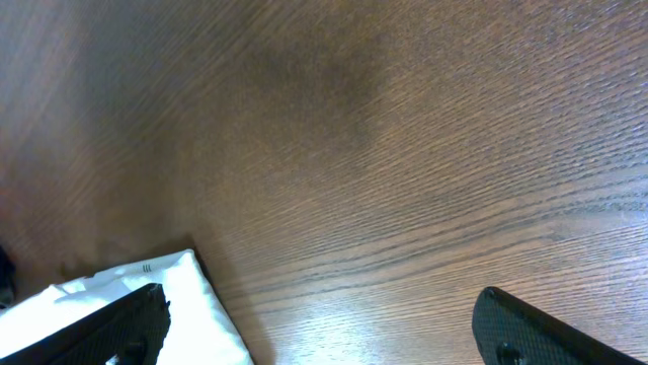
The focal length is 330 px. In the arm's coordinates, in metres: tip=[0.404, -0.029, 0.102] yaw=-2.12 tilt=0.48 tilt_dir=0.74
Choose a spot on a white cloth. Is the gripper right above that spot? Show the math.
White cloth: pixel (204, 341)
Where the gripper would land: (407, 191)
Offset right in the image ~ -0.174 m
Offset up in the image ~ -0.175 m
Image right, in the arm's axes = (cos(yaw), sin(yaw)) = (cos(-2.12), sin(-2.12)) = (-0.522, -0.853)
Image up, in the arm's axes = (-sin(yaw), cos(yaw)) = (0.853, -0.522)
Move = offset right * image right + offset up * image up = -0.174 * (-0.522, -0.853) + (-0.175) * (0.853, -0.522) = (-0.058, 0.240) m
New position = tip + move = (0.404, -0.029) + (-0.058, 0.240) = (0.346, 0.211) m
Distance to move = sqrt((-0.058)**2 + 0.240**2) = 0.247 m
Lined up (within 0.02 m)? 0.247 >= 0.02, so no
